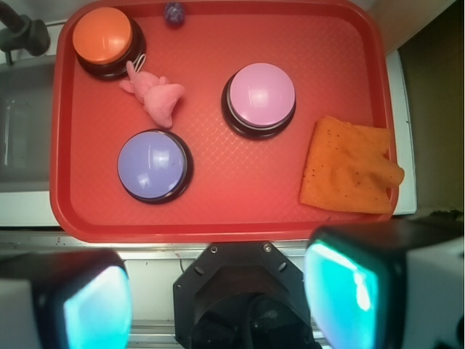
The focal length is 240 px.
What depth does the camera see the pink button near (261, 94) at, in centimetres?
~26.1 centimetres
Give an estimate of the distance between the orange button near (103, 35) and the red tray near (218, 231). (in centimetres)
~26.3 centimetres
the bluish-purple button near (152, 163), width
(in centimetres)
~8.1 centimetres
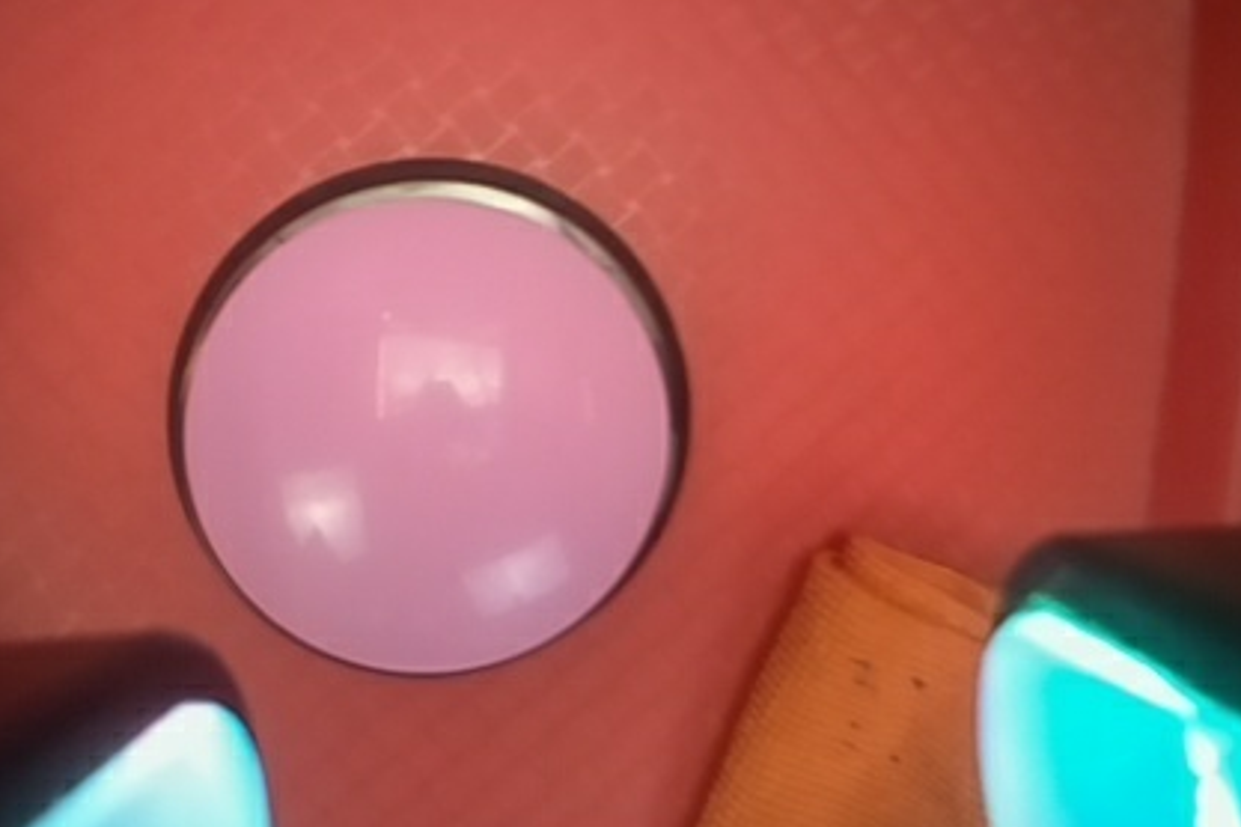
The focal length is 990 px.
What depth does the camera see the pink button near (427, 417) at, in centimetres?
~14.7 centimetres
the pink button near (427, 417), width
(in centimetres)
~7.7 centimetres
